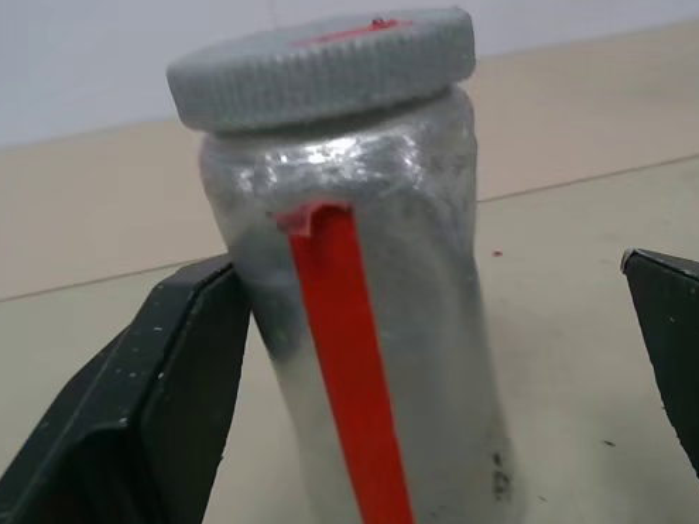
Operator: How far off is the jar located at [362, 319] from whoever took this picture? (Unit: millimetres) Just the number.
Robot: 77
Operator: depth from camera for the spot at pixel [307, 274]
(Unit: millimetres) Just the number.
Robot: 74
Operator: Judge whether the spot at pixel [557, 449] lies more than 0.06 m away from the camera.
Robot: Yes
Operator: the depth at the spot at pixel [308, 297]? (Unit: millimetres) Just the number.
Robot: 76
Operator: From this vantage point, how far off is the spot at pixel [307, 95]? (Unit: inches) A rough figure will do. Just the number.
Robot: 3
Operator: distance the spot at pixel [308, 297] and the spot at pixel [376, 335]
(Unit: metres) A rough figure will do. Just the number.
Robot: 0.01
